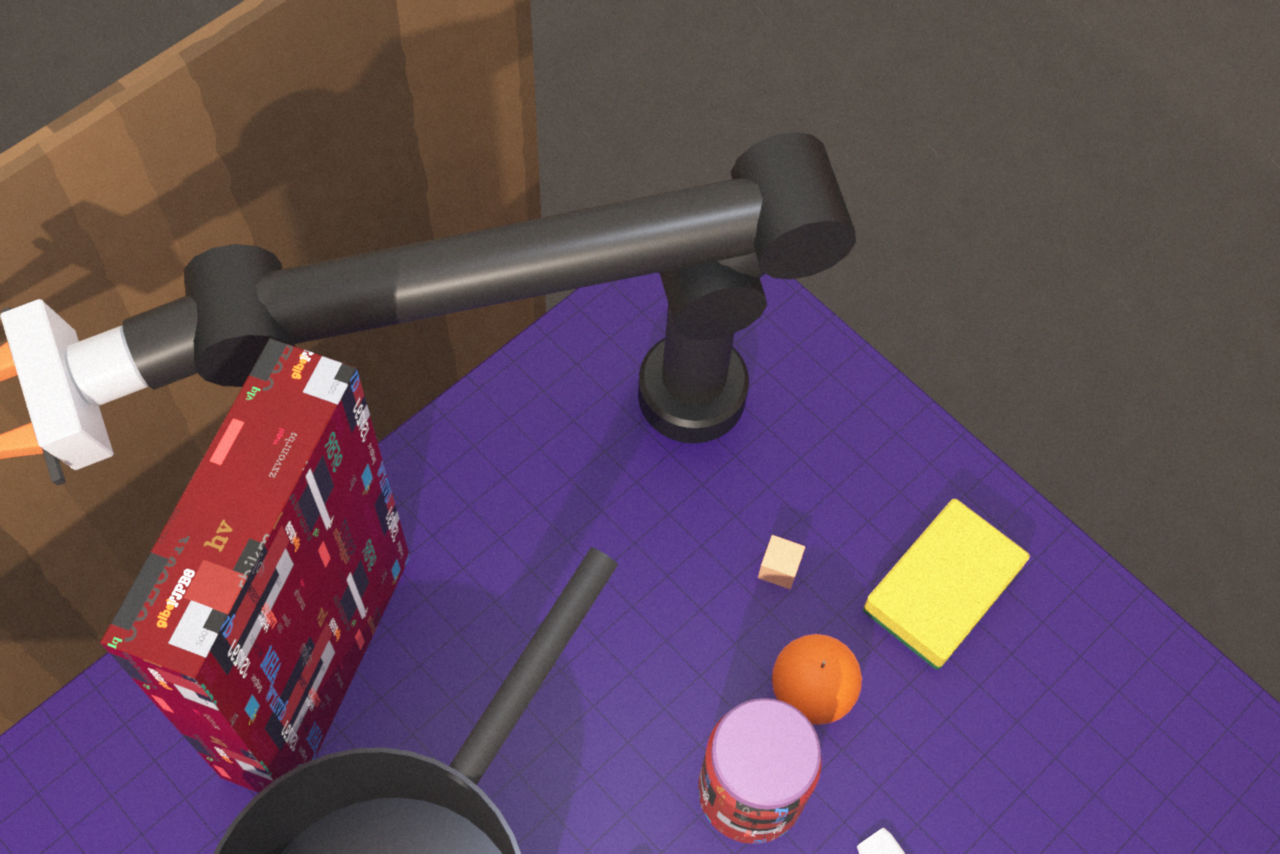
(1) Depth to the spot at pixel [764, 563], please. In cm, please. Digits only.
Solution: 112
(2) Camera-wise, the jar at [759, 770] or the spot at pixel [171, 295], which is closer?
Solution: jar at [759, 770]
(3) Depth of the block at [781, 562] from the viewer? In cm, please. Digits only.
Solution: 112
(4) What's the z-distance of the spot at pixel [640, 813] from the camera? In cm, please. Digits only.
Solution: 106
